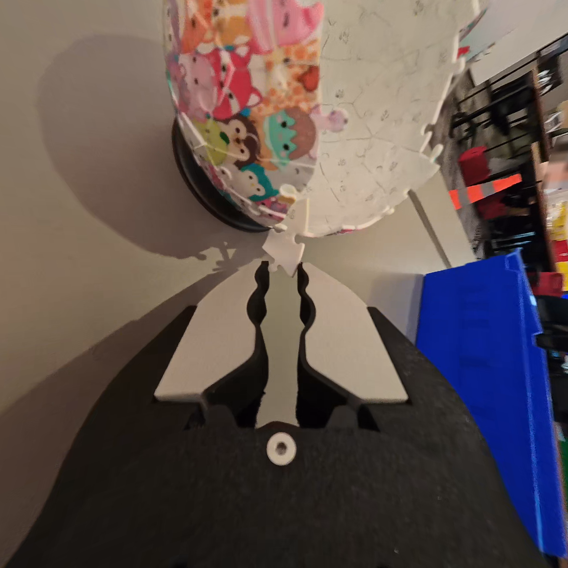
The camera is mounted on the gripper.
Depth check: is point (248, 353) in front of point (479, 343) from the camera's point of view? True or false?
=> True
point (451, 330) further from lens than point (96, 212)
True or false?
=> True
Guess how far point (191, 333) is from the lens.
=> Approximately 8.1 centimeters
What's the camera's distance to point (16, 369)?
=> Approximately 8.7 centimeters
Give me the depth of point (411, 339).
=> Approximately 30.8 centimeters
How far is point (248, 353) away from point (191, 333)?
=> Approximately 2.2 centimeters
